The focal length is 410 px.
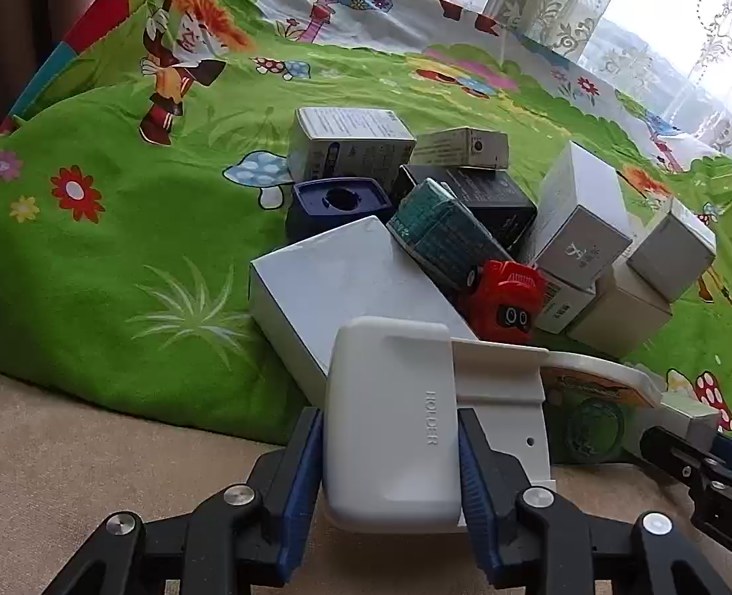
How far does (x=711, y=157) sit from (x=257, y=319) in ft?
2.453

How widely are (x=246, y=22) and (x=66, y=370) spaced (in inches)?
16.61

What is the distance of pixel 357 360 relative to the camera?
0.112m

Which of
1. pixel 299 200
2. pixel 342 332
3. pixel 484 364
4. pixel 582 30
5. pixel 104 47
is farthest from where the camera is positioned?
pixel 582 30

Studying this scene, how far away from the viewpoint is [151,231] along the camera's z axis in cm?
19.0

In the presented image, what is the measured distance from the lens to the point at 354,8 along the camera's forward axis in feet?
1.546

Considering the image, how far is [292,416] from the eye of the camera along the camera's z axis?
0.162 metres

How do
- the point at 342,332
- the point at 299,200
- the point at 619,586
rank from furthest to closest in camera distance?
the point at 299,200
the point at 342,332
the point at 619,586

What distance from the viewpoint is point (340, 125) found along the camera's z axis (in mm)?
227

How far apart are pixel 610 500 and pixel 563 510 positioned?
11.1 cm

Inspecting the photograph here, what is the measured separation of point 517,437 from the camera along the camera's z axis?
0.135m

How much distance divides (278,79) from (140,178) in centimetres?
19.3

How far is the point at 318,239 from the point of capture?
17.4 centimetres

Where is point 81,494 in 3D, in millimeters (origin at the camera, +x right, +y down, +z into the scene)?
(-93, 62, 98)

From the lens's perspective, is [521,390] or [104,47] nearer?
[521,390]

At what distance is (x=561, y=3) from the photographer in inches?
19.36

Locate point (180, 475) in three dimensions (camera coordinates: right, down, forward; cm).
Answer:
(-6.4, 6.0, 12.1)

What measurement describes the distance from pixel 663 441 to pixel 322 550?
0.551ft

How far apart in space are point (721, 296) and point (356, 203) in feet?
1.455

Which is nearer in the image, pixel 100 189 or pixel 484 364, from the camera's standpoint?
pixel 484 364

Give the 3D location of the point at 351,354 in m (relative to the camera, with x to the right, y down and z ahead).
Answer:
(-0.004, 0.016, 0.112)

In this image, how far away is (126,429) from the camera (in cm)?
13.5

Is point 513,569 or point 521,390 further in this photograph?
point 521,390
